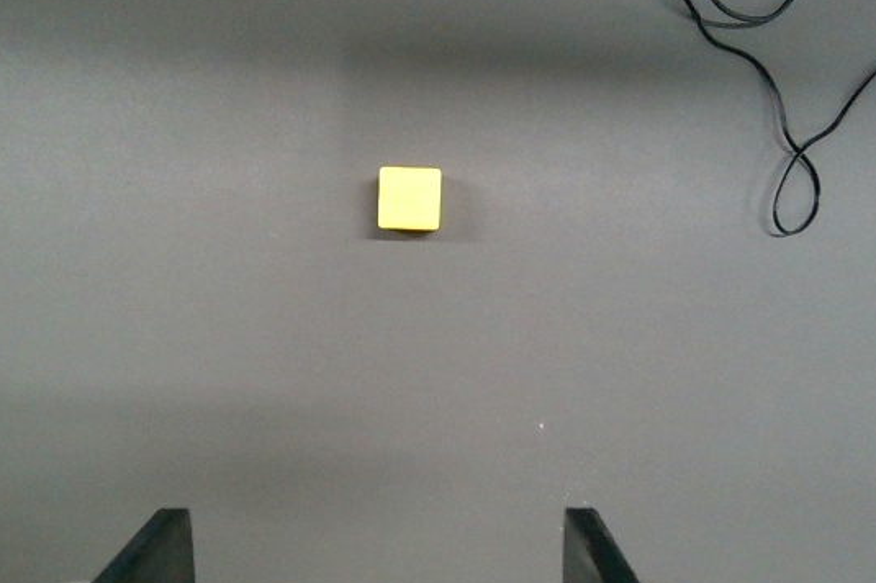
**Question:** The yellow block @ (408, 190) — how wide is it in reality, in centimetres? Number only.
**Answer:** 5.0

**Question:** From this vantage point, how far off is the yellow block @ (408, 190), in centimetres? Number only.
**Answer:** 52.2

